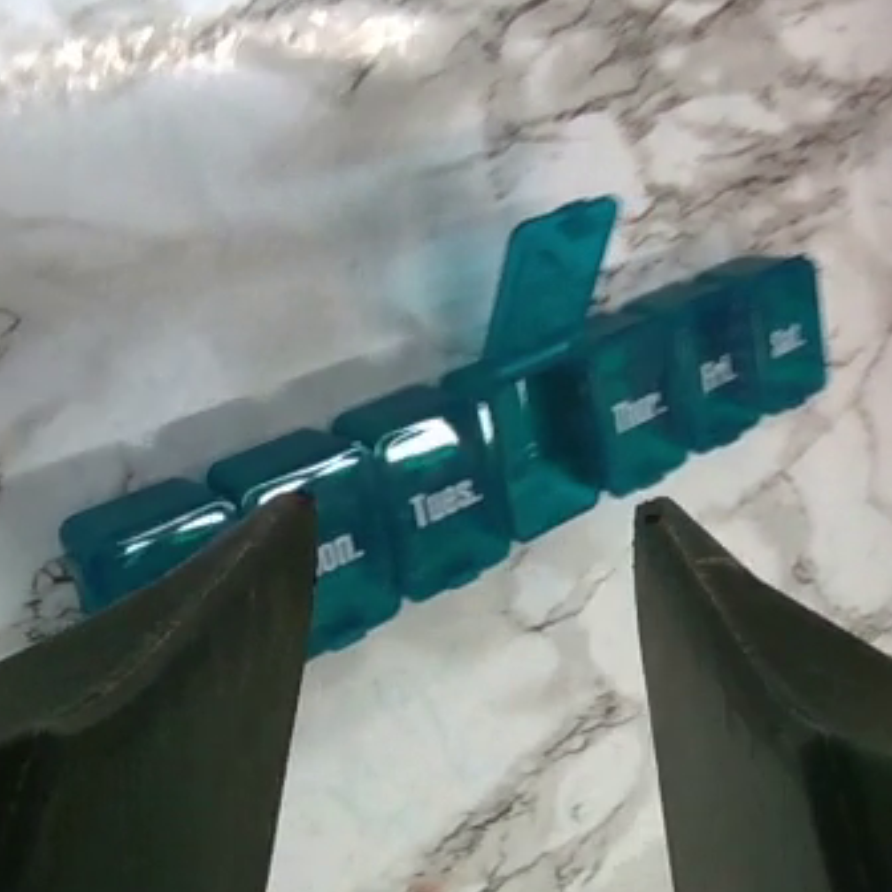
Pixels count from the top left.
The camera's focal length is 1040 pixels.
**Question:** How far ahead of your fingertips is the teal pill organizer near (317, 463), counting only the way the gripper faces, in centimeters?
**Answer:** 3.5

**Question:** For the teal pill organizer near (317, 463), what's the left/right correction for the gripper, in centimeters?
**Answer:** left: 3.1

